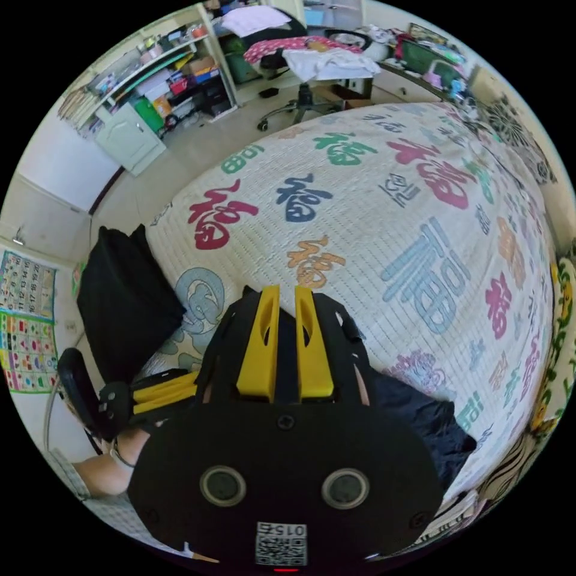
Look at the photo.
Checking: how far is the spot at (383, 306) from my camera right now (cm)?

It's 16.5 centimeters away.

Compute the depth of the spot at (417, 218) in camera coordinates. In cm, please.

17.5 centimeters, roughly.

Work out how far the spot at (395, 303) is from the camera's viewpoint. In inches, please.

6.4 inches, roughly.

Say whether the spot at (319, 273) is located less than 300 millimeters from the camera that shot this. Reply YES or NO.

YES

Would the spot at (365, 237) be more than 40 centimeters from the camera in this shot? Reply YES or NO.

NO

